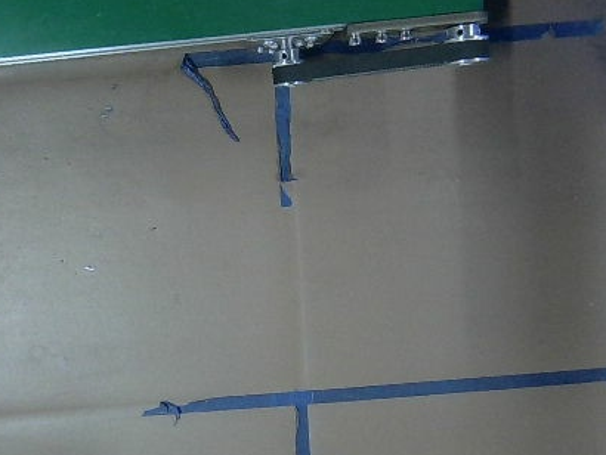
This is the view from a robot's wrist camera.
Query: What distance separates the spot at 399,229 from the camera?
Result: 0.483 m.
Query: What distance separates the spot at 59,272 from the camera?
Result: 0.466 m.
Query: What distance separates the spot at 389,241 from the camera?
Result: 0.483 m.
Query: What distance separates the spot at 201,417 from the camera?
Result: 0.488 m.
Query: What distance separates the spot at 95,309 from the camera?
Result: 0.471 m.
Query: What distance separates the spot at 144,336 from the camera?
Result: 0.477 m.
